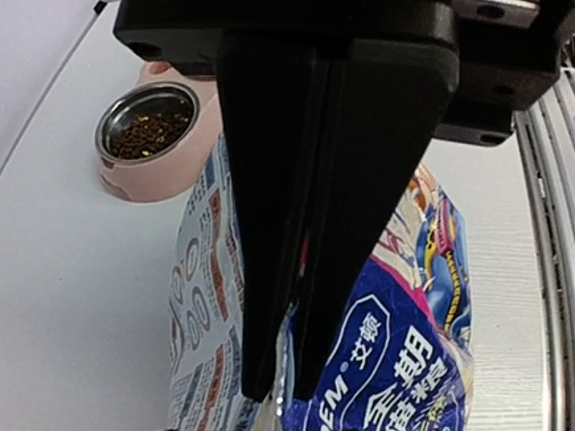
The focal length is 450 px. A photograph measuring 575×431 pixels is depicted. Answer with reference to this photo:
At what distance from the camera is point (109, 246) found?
0.48 meters

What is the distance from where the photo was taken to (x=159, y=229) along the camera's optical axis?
48.2 cm

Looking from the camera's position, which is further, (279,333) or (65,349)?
(65,349)

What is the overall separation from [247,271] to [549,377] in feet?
1.23

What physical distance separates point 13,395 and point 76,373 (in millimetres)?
86

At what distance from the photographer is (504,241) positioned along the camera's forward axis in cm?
41.8

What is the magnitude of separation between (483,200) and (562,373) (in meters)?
0.20

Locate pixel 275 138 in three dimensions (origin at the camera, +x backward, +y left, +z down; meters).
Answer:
(-0.085, 0.002, -0.015)

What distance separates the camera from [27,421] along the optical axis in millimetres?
378

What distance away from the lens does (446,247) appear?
0.25 meters

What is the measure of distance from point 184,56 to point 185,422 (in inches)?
7.03

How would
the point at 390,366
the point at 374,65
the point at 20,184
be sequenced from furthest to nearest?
the point at 20,184 → the point at 390,366 → the point at 374,65

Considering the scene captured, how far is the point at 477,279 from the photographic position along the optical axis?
40.3 centimetres

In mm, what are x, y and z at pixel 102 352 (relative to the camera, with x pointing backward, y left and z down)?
(-412, 185, 139)

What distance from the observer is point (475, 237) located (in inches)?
16.77

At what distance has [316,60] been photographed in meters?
0.08

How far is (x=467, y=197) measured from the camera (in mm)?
450

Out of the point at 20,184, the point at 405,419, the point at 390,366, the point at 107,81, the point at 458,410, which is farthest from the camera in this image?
the point at 107,81

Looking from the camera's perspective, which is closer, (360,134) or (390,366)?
(360,134)

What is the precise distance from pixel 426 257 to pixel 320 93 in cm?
18.2

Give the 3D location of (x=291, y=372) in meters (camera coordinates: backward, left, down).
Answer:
(-0.095, -0.001, 0.034)

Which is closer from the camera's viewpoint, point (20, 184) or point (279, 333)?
point (279, 333)
